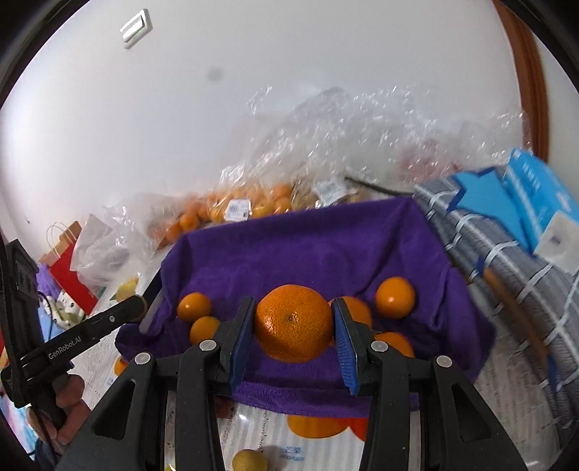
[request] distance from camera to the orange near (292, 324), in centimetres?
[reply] 9.6
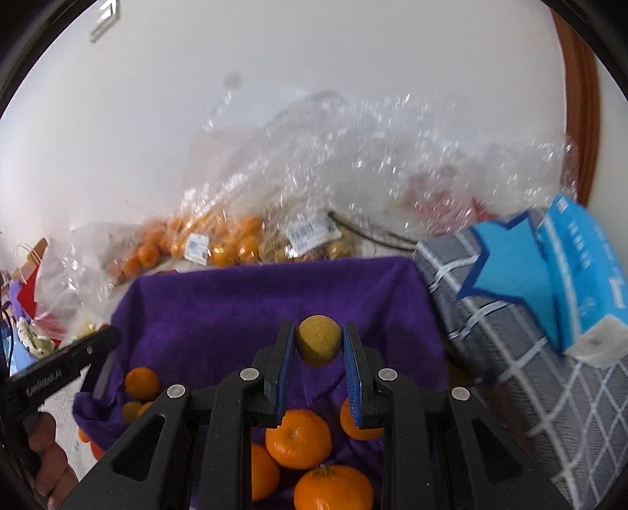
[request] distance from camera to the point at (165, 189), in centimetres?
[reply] 35.4
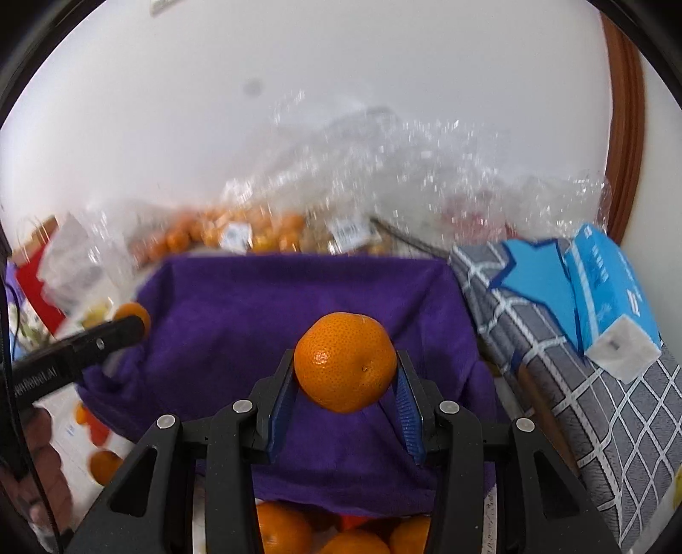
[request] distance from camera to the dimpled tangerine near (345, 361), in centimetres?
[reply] 9.8
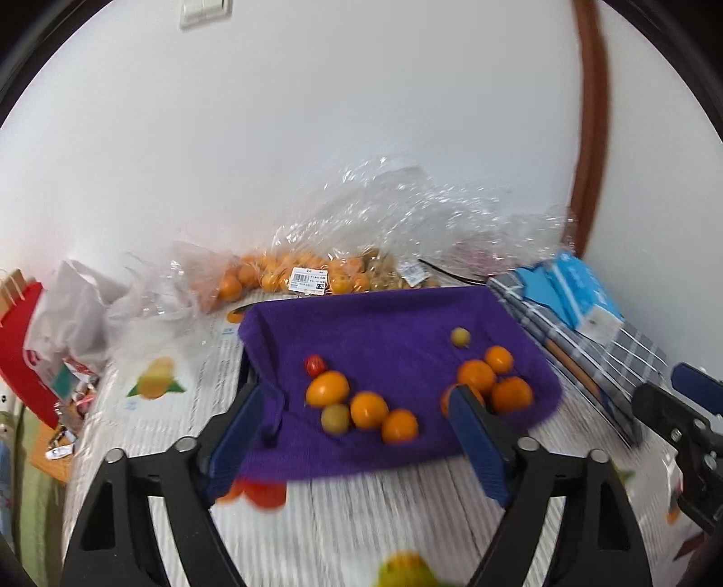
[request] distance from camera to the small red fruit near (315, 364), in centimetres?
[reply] 28.5
